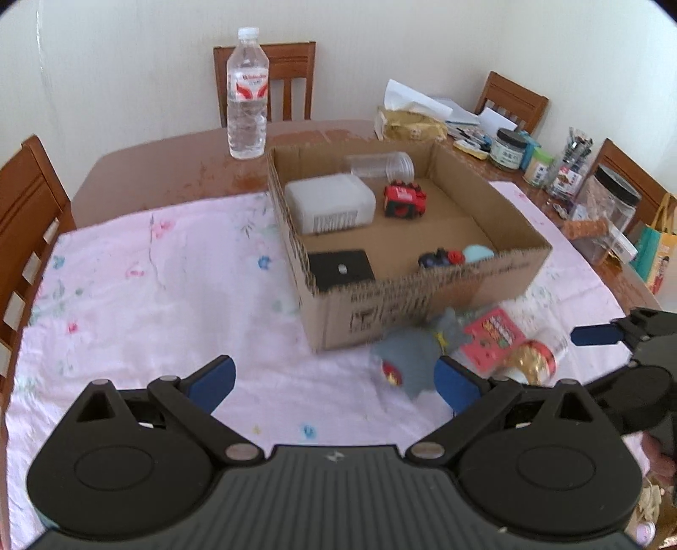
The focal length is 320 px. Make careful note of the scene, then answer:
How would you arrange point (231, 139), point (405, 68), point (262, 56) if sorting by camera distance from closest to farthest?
1. point (262, 56)
2. point (231, 139)
3. point (405, 68)

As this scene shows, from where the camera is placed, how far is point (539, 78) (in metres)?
0.949

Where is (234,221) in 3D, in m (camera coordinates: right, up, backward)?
(-0.120, 0.075, -0.358)

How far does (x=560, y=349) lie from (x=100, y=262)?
488 millimetres

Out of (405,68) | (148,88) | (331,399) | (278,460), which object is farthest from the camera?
(405,68)

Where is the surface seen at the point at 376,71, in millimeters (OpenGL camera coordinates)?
(183, 928, -1138)

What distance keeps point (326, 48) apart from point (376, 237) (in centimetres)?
112.1

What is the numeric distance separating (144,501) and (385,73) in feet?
4.924

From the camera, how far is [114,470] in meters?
0.044

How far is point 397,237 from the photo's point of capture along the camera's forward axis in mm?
341

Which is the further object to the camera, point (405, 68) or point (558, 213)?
point (405, 68)

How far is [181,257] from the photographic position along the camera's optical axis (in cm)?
30.9

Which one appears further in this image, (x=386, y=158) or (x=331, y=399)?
(x=386, y=158)

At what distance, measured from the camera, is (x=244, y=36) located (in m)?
0.340

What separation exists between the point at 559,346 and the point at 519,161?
1.589ft

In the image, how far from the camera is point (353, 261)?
29.8 centimetres

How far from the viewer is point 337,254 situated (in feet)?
0.983

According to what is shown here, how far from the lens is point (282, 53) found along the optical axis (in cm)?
93.5

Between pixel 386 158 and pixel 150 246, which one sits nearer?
pixel 150 246

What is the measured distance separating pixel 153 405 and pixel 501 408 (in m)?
0.103

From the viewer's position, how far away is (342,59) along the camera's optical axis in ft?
3.480

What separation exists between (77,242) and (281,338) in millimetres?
318

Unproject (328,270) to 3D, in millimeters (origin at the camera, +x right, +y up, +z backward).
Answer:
(-6, 12, -285)
